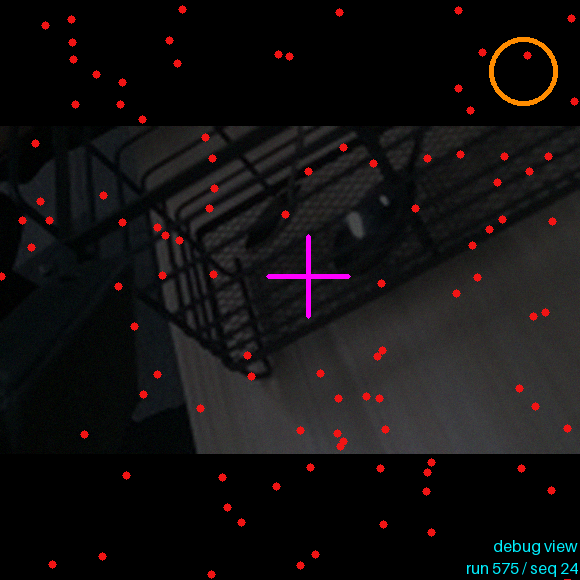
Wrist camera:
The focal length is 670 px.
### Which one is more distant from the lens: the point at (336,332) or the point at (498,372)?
the point at (336,332)

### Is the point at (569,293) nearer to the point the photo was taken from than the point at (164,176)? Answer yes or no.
yes

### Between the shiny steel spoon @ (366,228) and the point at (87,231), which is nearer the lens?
the point at (87,231)

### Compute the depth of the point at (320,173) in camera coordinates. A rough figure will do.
roughly 34 cm

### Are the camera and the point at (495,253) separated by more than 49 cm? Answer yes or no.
no

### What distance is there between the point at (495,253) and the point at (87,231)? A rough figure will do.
roughly 17 cm

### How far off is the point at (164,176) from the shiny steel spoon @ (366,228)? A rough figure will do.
roughly 18 cm

